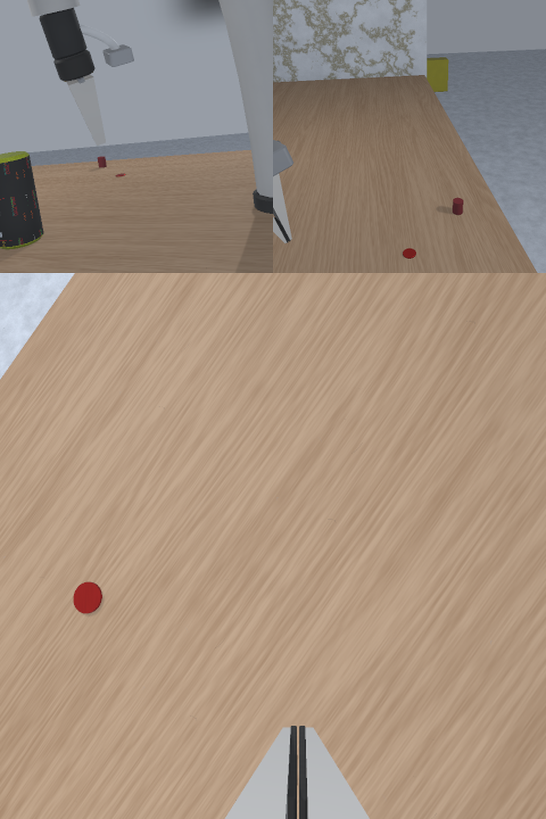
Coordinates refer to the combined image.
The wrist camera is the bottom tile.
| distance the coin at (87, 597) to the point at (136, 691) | 7.3 cm. |
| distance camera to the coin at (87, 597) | 26.8 cm. |
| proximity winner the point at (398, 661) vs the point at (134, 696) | The point at (398, 661). |
